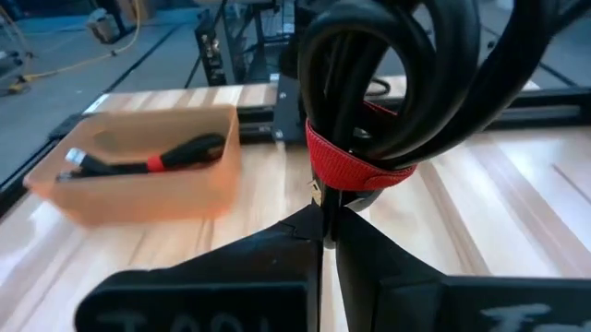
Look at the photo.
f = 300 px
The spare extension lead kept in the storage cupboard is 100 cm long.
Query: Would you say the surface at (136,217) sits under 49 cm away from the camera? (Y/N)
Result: Y.
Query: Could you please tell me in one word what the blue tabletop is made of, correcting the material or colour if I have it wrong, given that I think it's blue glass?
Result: Wood
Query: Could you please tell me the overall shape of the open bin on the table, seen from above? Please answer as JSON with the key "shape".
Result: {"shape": "rectangular"}
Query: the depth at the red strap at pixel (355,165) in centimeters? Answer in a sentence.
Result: The red strap at pixel (355,165) is at a depth of 8.6 cm.
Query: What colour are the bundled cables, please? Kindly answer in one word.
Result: Black
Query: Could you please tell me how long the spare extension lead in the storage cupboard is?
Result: The spare extension lead is 100 cm long.
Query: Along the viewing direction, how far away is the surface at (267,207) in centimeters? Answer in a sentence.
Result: Along the camera's viewing axis, the surface at (267,207) is 31.5 cm out.
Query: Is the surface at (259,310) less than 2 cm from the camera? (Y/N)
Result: N.
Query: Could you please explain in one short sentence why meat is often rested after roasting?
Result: Resting meat helps it keep its juices when it is carved.
